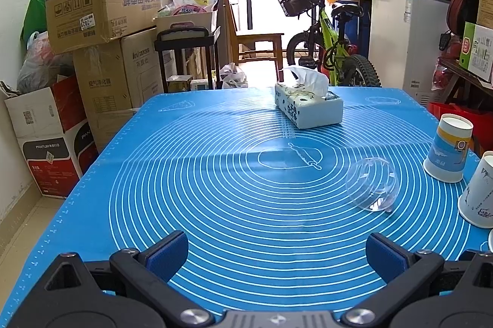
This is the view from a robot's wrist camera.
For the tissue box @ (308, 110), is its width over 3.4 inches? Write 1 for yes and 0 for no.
0

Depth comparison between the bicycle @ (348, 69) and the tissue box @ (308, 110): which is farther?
the bicycle

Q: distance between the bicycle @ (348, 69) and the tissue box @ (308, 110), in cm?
about 63.1 centimeters

